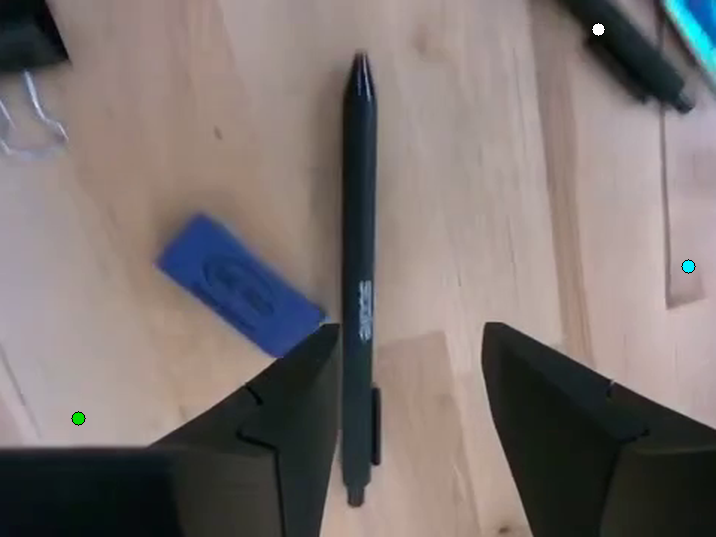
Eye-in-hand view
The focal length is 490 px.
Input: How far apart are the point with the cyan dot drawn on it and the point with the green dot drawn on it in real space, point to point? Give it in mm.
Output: A string stretched from the point with the cyan dot drawn on it to the point with the green dot drawn on it would measure 216 mm.
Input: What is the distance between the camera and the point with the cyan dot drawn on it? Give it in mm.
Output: From the lens, the point with the cyan dot drawn on it is about 176 mm away.
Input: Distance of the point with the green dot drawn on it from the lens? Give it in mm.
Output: From the viewpoint of this photo, the point with the green dot drawn on it is 150 mm away.
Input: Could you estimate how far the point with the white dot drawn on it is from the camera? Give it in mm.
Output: The range from the camera to the point with the white dot drawn on it is 141 mm.
